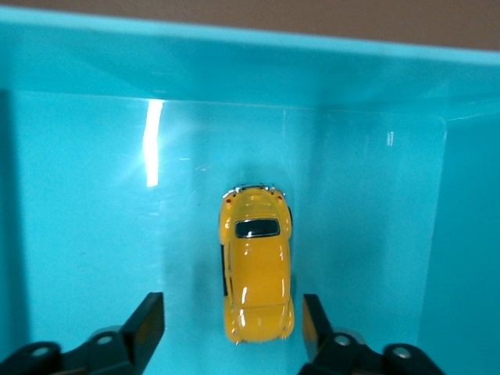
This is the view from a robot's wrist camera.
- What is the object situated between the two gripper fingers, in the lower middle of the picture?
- It is a yellow toy car.
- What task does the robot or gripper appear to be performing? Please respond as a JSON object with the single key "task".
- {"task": "picking up or placing a toy car in a bin"}
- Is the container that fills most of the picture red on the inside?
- No, the inside of the container is blue.
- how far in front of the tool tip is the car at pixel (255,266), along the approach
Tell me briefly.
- That'd be 8 mm.
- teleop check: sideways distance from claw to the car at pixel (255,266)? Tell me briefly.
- I'd say 12 mm to the right.
